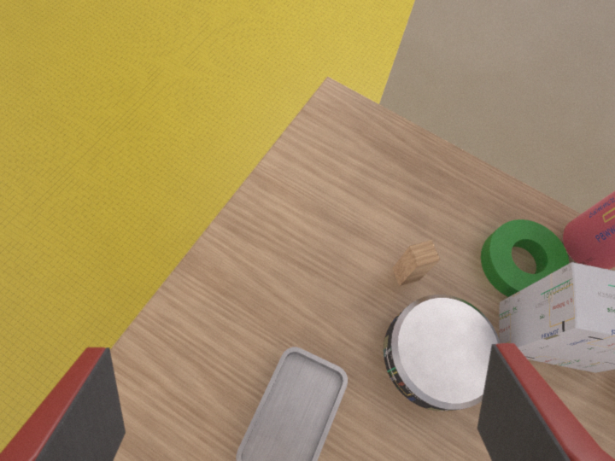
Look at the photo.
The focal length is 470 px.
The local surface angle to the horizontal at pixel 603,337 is 89°.
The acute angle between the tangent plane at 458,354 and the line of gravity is 90°.
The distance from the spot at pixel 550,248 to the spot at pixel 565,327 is 12.4 cm.
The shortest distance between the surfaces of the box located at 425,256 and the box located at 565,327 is 7.1 cm.
